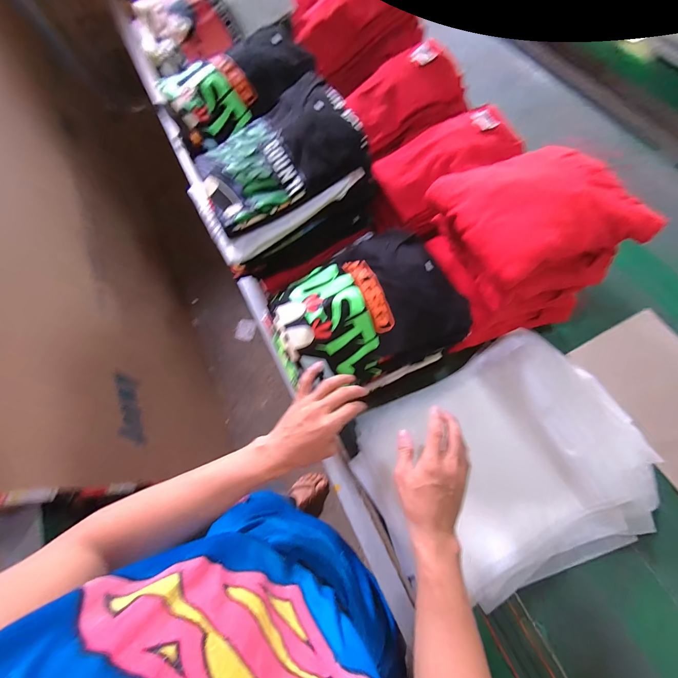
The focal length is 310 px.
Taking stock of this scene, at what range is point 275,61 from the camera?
616 mm

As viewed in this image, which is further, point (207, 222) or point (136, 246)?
point (136, 246)

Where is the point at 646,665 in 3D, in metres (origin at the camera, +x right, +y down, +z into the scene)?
(0.443, 0.471, 0.452)

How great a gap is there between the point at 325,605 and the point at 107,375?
74.1cm

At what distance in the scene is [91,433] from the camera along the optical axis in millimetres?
730

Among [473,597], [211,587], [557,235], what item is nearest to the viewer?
[211,587]

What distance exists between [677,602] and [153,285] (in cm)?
191.3

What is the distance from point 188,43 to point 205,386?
115.6 centimetres

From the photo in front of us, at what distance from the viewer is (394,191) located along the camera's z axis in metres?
0.614

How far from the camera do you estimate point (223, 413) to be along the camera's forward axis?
1.420 m

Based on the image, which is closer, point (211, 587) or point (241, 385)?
point (211, 587)

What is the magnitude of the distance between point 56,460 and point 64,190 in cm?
111.1

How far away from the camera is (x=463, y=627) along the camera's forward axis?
334 mm

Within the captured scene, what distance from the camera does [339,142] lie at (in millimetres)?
514

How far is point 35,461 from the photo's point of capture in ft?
2.046

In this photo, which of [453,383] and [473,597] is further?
[453,383]

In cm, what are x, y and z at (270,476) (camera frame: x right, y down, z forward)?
(-8.6, 17.3, 39.5)

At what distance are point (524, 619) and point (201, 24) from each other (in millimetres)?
1270

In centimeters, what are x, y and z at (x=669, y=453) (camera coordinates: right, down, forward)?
(67.8, 23.4, 64.4)

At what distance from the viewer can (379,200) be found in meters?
0.633

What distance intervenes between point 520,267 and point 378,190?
0.323m

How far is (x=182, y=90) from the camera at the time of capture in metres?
0.603

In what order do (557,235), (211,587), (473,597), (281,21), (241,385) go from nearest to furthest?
(211,587) → (557,235) → (473,597) → (281,21) → (241,385)
